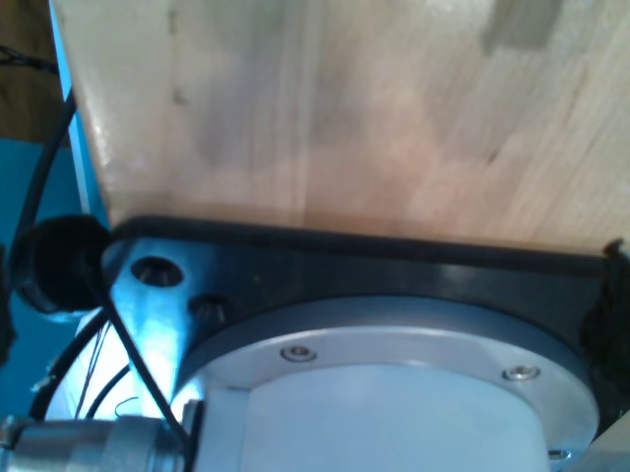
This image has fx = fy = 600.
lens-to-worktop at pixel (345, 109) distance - 109 millimetres
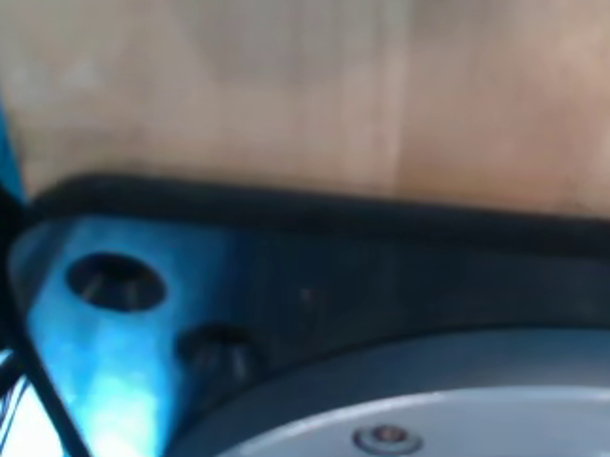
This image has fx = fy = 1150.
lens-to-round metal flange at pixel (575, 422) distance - 136 millimetres
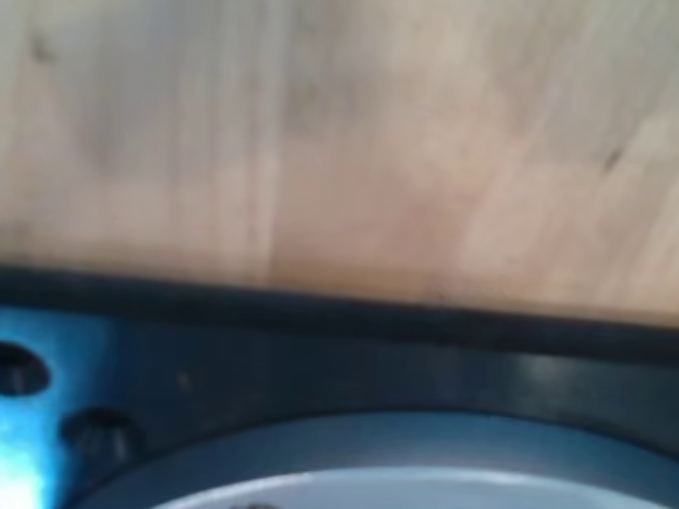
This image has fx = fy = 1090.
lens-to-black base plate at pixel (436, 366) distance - 136 millimetres
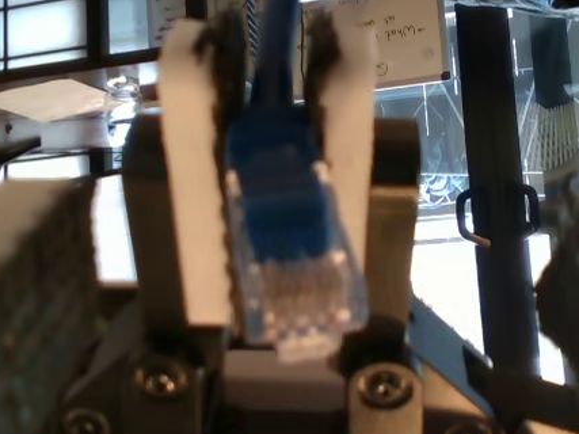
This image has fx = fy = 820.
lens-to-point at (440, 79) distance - 2288 millimetres
